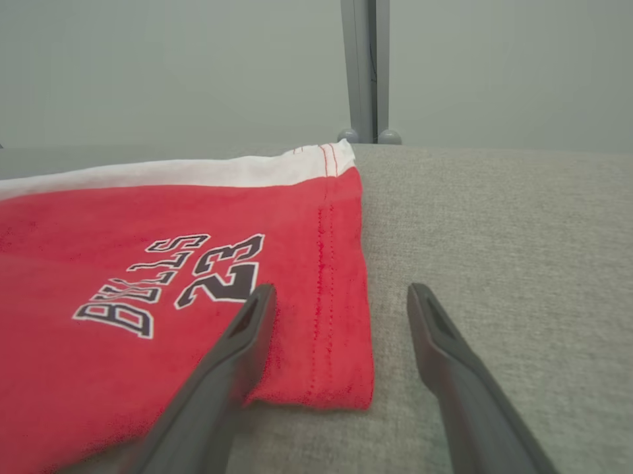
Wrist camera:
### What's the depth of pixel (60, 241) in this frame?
around 15.4 cm

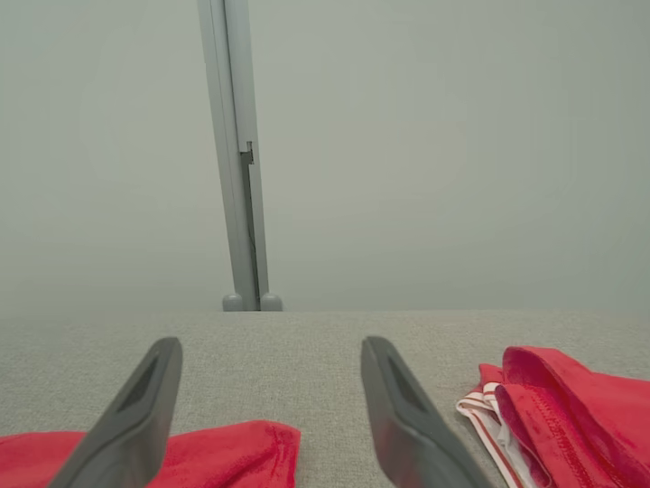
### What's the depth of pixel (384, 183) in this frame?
around 74.9 cm

